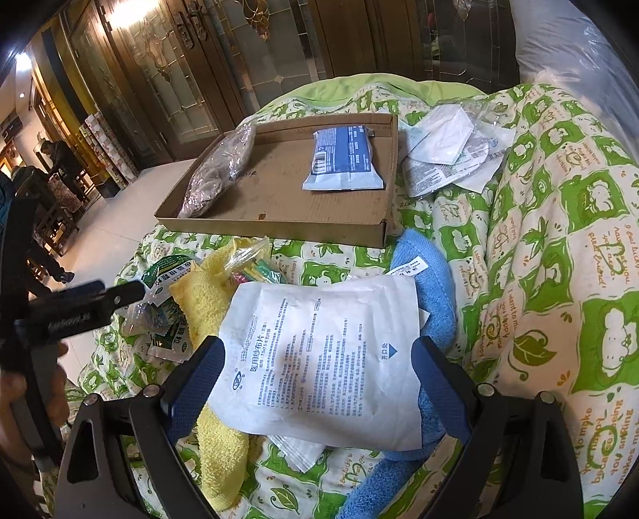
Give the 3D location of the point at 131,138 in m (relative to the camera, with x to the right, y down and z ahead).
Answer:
(-1.825, -1.268, 1.608)

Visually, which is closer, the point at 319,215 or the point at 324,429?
the point at 324,429

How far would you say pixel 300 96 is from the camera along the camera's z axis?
1.474 ft

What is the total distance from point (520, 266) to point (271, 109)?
1.823 feet

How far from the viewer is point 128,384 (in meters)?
0.19

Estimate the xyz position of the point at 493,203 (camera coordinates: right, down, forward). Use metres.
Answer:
(0.172, -0.064, 0.192)

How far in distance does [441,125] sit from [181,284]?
0.34m

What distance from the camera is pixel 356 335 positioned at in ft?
0.47

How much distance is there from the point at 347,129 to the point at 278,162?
107mm

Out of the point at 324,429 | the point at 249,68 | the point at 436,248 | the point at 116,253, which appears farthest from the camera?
the point at 116,253

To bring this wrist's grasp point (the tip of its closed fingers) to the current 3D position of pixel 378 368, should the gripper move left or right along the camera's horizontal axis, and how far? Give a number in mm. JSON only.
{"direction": "right", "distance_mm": 33}

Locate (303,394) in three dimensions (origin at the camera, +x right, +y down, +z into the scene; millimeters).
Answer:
(-9, 71, 126)

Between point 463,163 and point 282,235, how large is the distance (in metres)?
0.21

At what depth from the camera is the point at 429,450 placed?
0.318 feet

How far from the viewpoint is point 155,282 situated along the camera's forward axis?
0.716ft

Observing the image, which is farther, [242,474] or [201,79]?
[201,79]

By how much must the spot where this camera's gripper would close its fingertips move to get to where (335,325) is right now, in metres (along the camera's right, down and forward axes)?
(0.009, -0.001, 0.021)

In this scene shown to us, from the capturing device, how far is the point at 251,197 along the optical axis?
0.978 ft

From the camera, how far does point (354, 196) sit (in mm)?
257

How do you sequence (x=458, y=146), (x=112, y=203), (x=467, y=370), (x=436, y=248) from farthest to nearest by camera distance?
(x=112, y=203) > (x=458, y=146) > (x=436, y=248) > (x=467, y=370)

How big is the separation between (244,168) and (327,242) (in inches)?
7.51

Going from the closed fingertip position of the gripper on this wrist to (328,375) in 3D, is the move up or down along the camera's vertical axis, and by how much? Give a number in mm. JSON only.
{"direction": "down", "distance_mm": 24}

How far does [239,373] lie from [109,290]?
122mm

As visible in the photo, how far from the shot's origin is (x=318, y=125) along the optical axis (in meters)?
0.33

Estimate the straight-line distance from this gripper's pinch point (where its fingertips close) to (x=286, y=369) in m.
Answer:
0.03

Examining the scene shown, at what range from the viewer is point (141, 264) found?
278mm

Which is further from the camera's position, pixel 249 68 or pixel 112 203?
pixel 112 203
